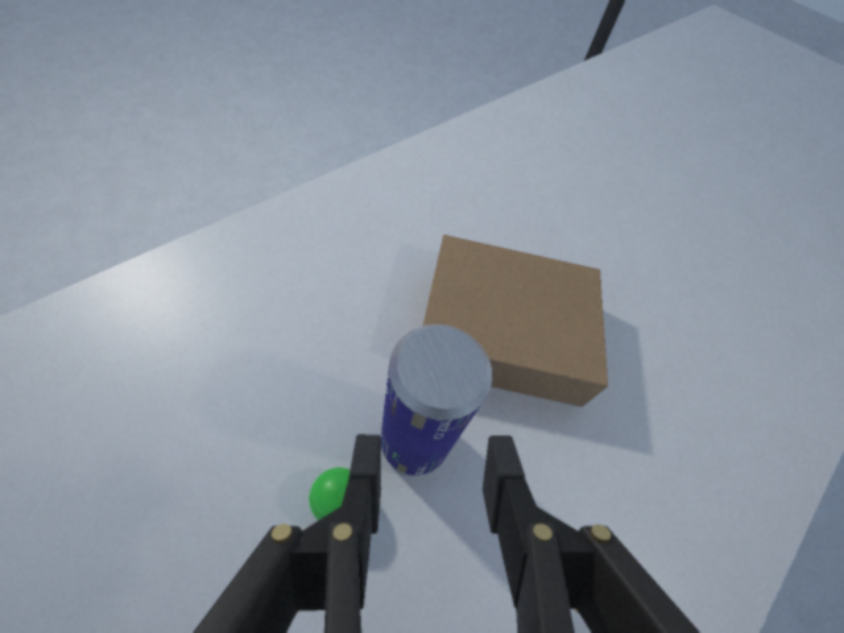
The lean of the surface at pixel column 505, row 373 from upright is 0°.
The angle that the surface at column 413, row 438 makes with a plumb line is 0°.
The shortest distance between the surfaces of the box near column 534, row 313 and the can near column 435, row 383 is 3.2 cm.
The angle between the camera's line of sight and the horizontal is 57°.
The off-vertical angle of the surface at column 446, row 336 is 90°.
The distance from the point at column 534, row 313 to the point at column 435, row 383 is 16.7 cm.
